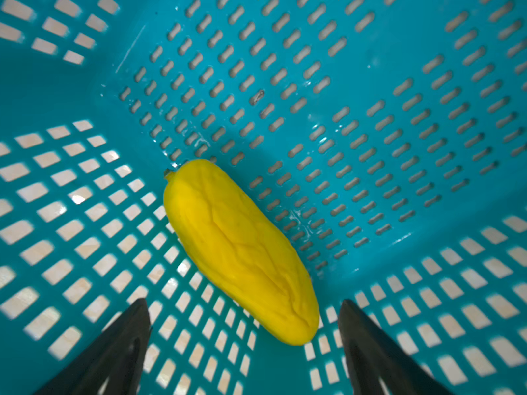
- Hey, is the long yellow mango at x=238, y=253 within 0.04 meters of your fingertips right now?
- yes
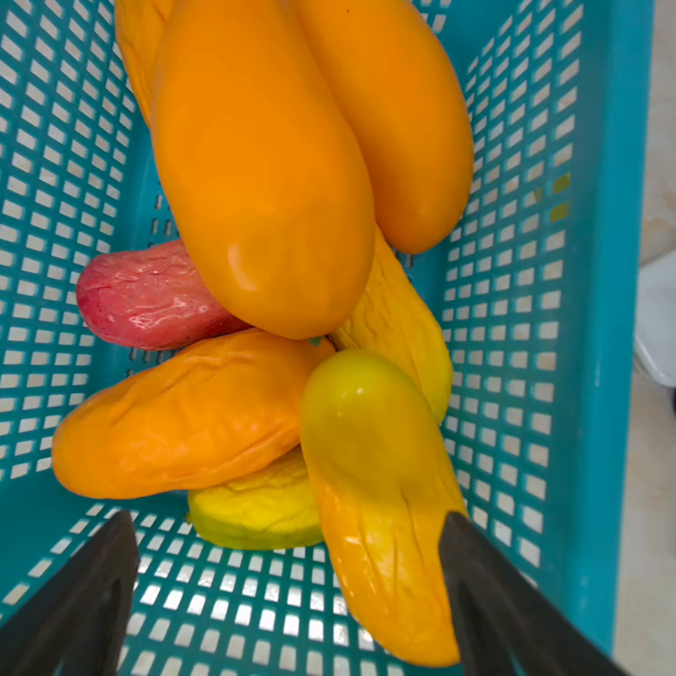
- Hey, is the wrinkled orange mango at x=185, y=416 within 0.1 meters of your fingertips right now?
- yes
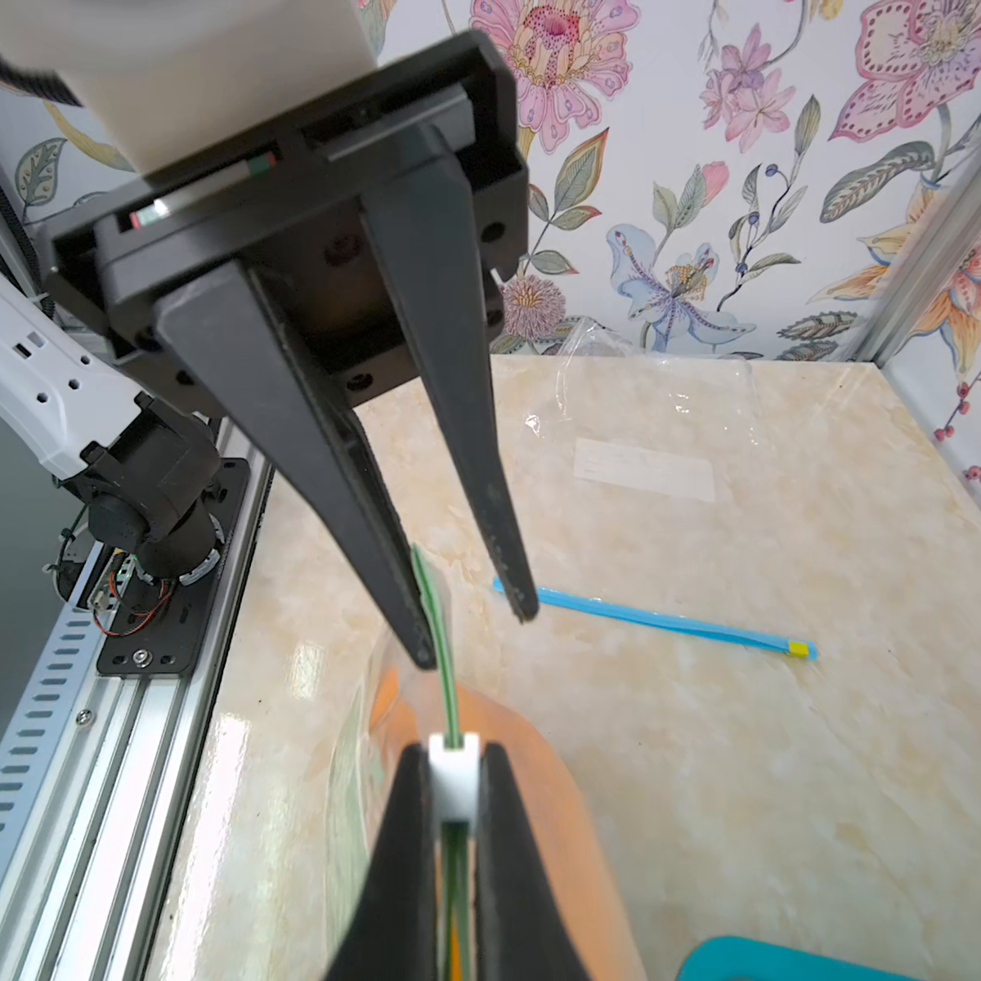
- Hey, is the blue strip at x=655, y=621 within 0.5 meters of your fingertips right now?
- yes
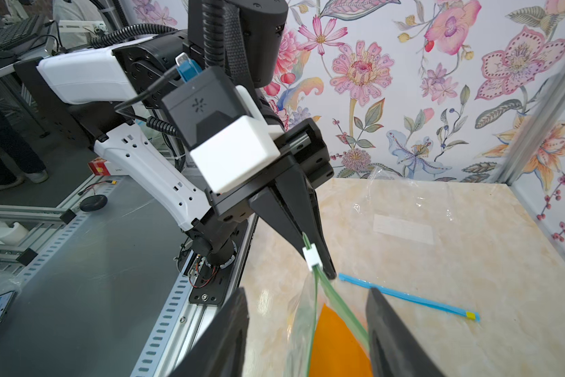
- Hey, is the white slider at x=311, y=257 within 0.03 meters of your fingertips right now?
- no
